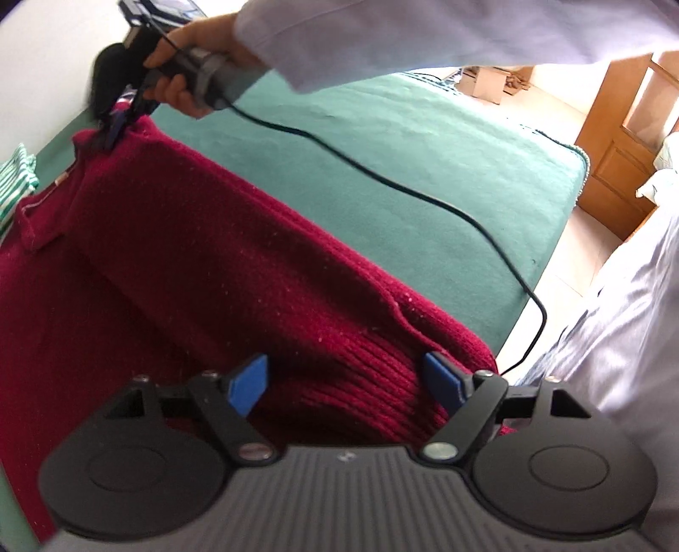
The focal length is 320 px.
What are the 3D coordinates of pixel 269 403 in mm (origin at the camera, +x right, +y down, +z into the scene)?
(-38, 53, 137)

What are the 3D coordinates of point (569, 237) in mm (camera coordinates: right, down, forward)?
(869, -201, 1044)

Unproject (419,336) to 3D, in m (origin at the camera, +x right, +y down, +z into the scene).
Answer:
(0.032, 0.023, 0.145)

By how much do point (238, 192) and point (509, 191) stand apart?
0.211 metres

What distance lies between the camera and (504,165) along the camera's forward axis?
0.816 feet

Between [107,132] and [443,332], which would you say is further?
[107,132]

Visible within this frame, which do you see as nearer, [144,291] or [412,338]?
[412,338]

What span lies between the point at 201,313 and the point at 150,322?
46 mm

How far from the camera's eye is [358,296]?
154 millimetres

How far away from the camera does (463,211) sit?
0.734ft

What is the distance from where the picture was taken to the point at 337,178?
0.243m

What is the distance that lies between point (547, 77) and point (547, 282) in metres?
1.371

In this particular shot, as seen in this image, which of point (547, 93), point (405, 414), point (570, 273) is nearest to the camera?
point (405, 414)

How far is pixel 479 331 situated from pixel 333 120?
232 millimetres

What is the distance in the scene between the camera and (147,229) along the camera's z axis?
0.189 meters

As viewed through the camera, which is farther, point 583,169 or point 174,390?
point 583,169

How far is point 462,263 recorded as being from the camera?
20.5cm

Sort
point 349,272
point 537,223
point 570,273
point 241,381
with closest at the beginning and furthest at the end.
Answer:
point 241,381 < point 349,272 < point 537,223 < point 570,273

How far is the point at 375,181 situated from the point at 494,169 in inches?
4.23

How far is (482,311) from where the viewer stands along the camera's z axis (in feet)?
0.618

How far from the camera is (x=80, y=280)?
19.4 cm

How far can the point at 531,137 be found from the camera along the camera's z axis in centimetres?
27.0

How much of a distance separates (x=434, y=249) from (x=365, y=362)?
0.104 m
